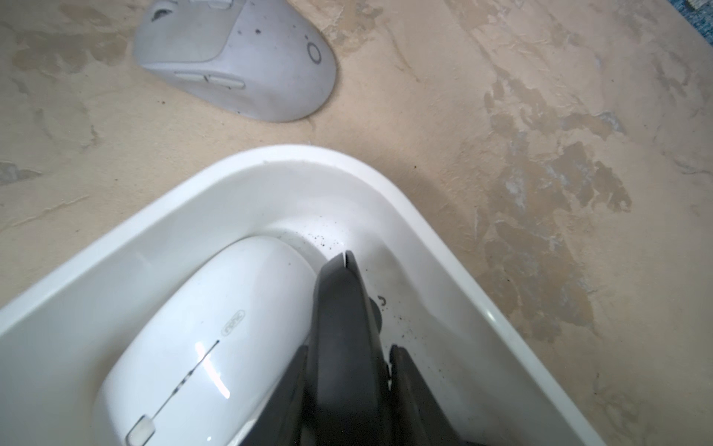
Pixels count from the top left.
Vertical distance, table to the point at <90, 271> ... 2.6 inches
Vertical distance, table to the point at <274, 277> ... 1.3 inches
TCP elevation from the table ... 1.8 inches
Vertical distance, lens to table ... 5.8 inches
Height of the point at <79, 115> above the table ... 0.0 inches
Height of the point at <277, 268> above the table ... 1.2 inches
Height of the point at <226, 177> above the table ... 2.6 inches
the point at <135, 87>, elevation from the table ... 0.0 inches
